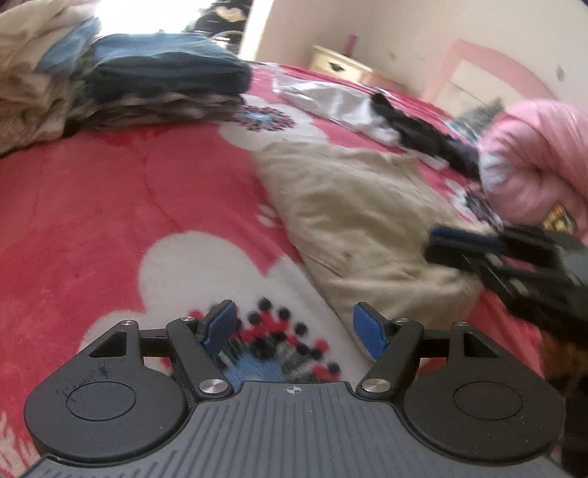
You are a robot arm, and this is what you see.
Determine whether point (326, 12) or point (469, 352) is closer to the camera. point (469, 352)
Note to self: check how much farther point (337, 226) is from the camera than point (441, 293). 0.035 m
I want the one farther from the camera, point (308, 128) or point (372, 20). point (372, 20)
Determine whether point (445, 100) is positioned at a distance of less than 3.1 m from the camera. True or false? true
